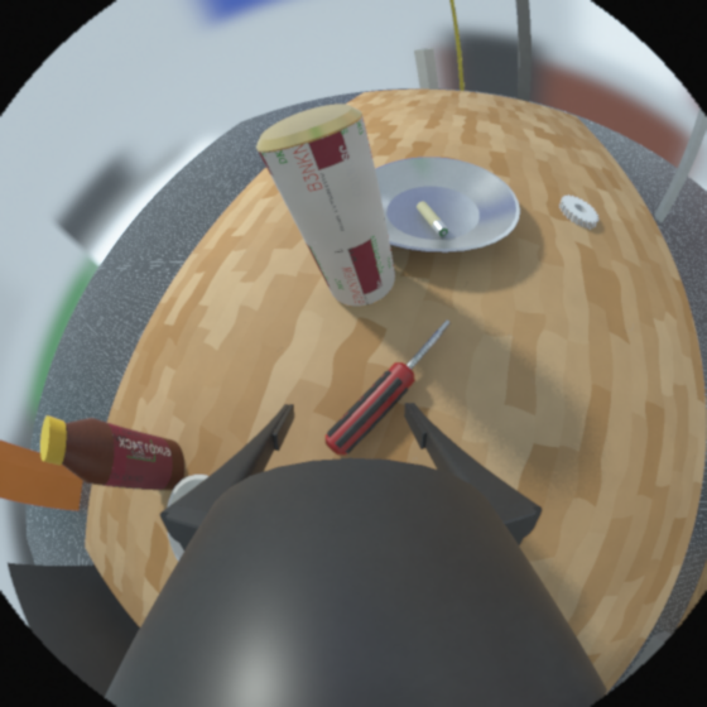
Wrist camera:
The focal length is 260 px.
(1) i need the depth for the bottle at (112, 455)
Solution: In this image, the depth of the bottle at (112, 455) is roughly 11.4 centimetres.
(2) For this image, determine the depth of the plate at (451, 197).
Solution: The distance from the camera to the plate at (451, 197) is 22.4 centimetres.
(3) how far between the screwdriver at (376, 402) and the spot at (532, 306)
Solution: The straight-line distance between the screwdriver at (376, 402) and the spot at (532, 306) is 13.8 centimetres.
(4) Depth-wise, which is further back, the screwdriver at (376, 402) or the battery at (432, 219)?
Solution: Of the screwdriver at (376, 402) and the battery at (432, 219), the one farther from the camera is the battery.
(5) what is distance of the spot at (542, 139) to the camera
Solution: The distance between the lens and the spot at (542, 139) is 26.5 centimetres.
